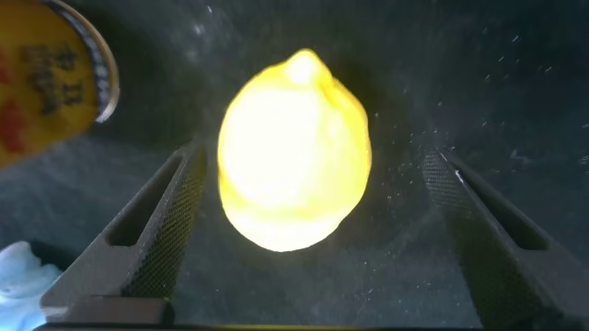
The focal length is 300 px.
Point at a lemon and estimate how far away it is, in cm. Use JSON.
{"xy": [294, 151], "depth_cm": 9.7}
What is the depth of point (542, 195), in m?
0.159
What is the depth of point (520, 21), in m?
0.124
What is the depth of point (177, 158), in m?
0.107
